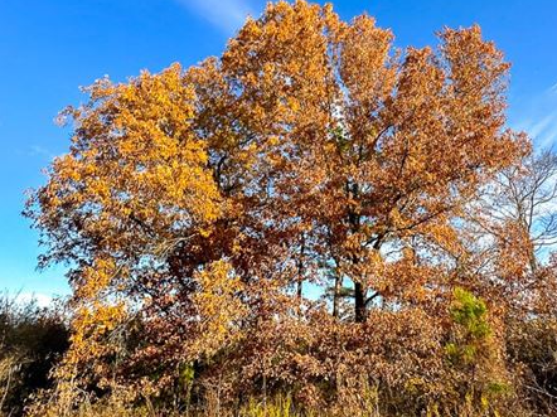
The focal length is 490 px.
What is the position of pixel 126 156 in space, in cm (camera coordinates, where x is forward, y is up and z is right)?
(1271, 140, -400)

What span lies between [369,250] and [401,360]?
10.0 ft

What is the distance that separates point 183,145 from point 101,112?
8.43 ft

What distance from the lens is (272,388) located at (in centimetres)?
1318

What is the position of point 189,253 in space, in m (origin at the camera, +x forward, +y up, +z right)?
(15.15, -1.32, -2.72)

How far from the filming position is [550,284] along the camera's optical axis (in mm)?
14102

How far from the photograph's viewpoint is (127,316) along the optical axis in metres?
13.5

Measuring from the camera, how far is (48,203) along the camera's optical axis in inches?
506

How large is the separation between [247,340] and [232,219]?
3.65m

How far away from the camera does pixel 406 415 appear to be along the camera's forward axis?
466 inches

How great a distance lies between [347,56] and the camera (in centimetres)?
1583

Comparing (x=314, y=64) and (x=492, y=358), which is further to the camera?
(x=314, y=64)

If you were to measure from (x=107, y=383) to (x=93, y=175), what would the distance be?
17.1 ft

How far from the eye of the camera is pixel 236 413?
11.4 metres

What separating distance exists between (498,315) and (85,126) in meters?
12.8

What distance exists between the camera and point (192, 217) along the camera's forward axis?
14212 millimetres

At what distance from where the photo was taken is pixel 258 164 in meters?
15.4

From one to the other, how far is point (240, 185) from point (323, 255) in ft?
12.0

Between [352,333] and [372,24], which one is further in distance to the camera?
[372,24]

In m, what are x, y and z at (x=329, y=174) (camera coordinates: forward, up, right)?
(14.17, 1.04, 1.49)

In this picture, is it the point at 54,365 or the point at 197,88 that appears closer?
the point at 54,365
